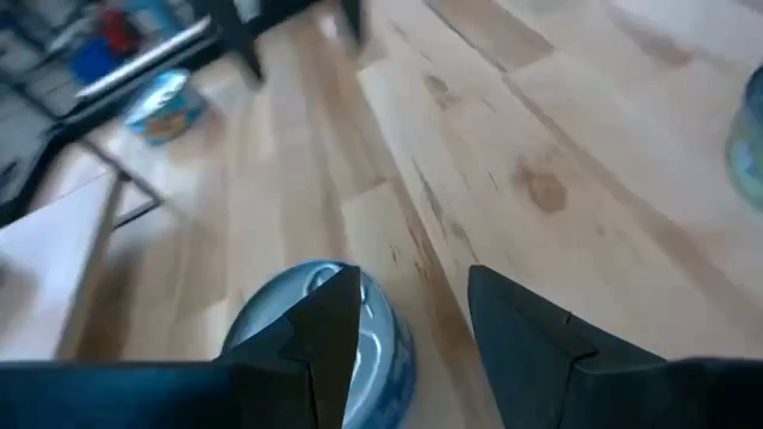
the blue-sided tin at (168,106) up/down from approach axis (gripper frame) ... Up: 0.029 m
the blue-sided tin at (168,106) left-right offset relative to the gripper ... Left: 0.230 m
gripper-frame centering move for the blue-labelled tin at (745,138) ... Right: 0.130 m, then up: 0.034 m
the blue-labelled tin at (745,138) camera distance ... 0.148 m
